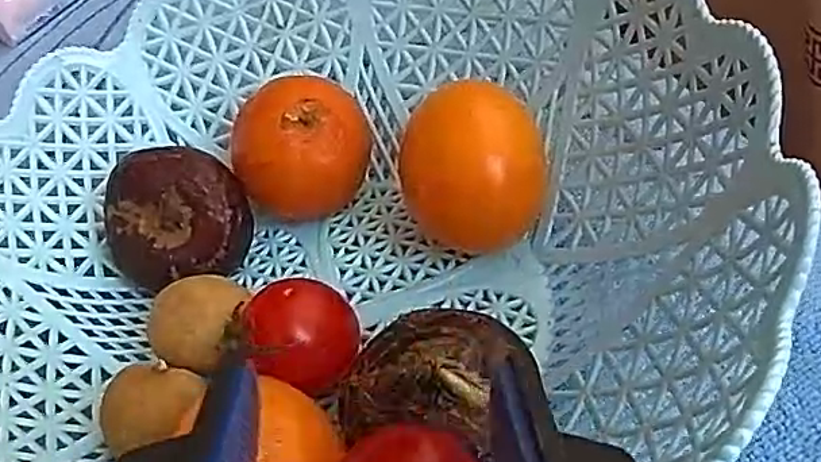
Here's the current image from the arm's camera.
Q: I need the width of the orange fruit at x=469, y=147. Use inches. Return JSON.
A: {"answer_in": 1.4}
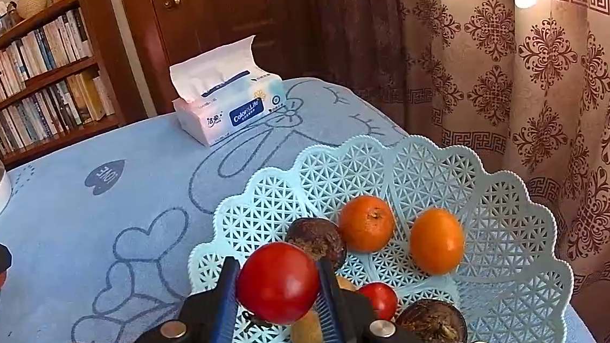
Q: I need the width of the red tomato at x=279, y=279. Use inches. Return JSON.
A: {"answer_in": 1.1}
